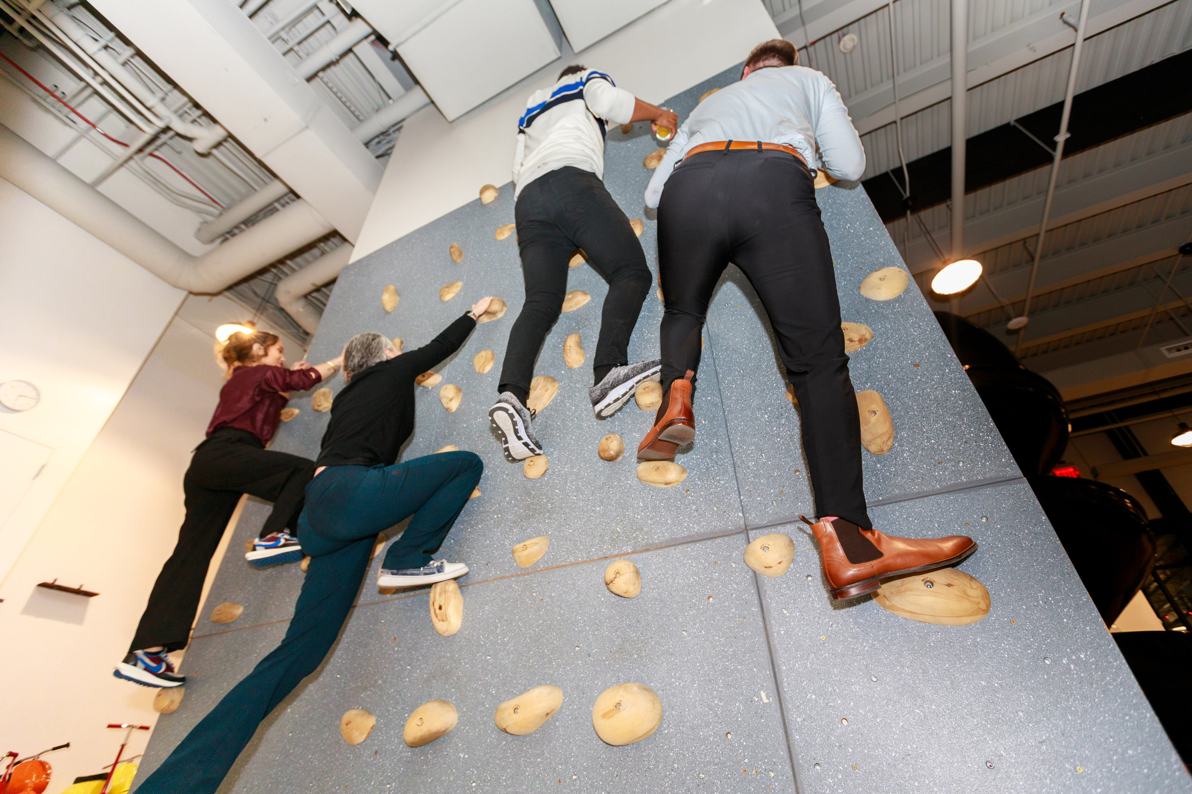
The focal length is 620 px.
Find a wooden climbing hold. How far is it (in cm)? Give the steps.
Position in the image: (936, 598)
Opposite edges: (874, 594), (988, 600)
Span in pixels = sqrt((988 - 874)**2 + (600 - 594)**2) = 114 px
Physical span ~ 22.1 cm
Distance = focal length * physical span / span in pixels = 620 * 22.1 / 114 = 120.2 cm
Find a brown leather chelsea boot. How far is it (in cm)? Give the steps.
Position in the image: (888, 561)
Opposite edges: (820, 556), (975, 550)
Span in pixels = sqrt((975 - 820)**2 + (556 - 550)**2) = 155 px
Physical span ~ 28.8 cm
Distance = focal length * physical span / span in pixels = 620 * 28.8 / 155 = 115.2 cm
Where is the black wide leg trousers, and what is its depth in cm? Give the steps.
Position in the image: (787, 290)
Opposite edges: (701, 154), (865, 525)
Span in pixels = sqrt((865 - 701)**2 + (525 - 154)**2) = 406 px
Physical span ~ 89.2 cm
Distance = focal length * physical span / span in pixels = 620 * 89.2 / 406 = 136.2 cm
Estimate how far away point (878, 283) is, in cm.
161.7
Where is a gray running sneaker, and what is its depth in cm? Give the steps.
Position in the image: (621, 386)
Opposite edges: (593, 407), (659, 360)
Span in pixels = sqrt((659 - 593)**2 + (407 - 360)**2) = 81 px
Physical span ~ 21.7 cm
Distance = focal length * physical span / span in pixels = 620 * 21.7 / 81 = 166.1 cm
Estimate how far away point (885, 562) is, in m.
1.144
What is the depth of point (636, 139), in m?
2.413
